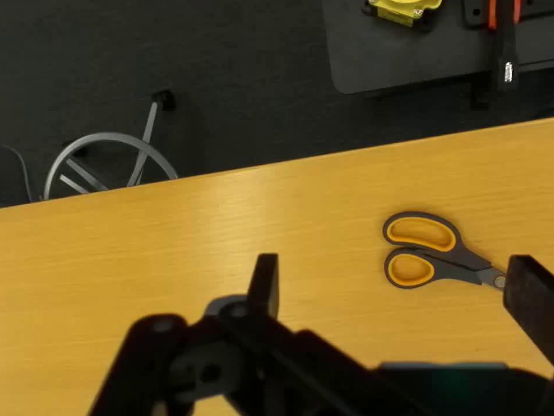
How far away does the surface at x=49, y=322 sit from the point where this was shot? Give it in millimeters. About 556 millimeters.
Based on this photo, what's the distance between the surface at x=278, y=24 and the surface at x=540, y=24? Give it in millimeters. About 1134 millimeters.
Tell me how far it is between the surface at x=417, y=379 and the surface at x=37, y=185. Give it in millimeters. About 2006 millimeters.
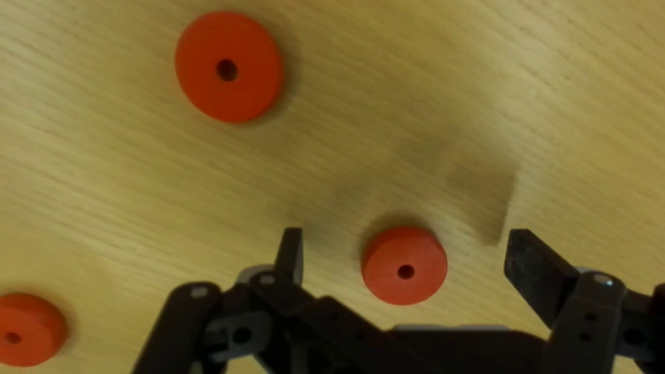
How far away does the surface at x=282, y=90 sit from the point where this was shot? Give it in millimeters. About 143 millimeters.
Based on this photo, what's the distance between the surface at x=189, y=55 and the surface at x=574, y=49? Give it in millimeters. About 137 millimeters.
Tell me how far it is between the surface at x=356, y=192 and the surface at x=282, y=90. Give it in millimeters. About 51 millimeters.
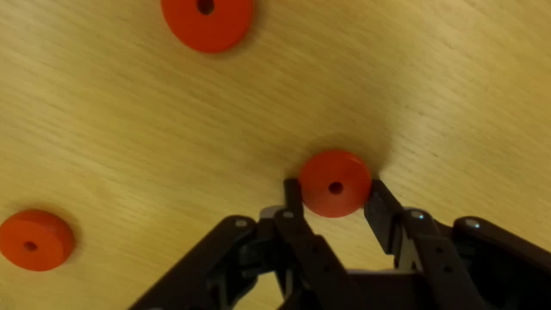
How far away does the surface at x=78, y=106 sit from the point where this was shot? Give it in millimeters. About 152 millimeters.
Based on this photo, what's the distance between the surface at x=358, y=239 and the surface at x=411, y=77? Give it in millimeters. About 95 millimeters.
Tell me how far it is between the surface at x=66, y=186 and the surface at x=247, y=25. Give it in millimeters. About 130 millimeters.
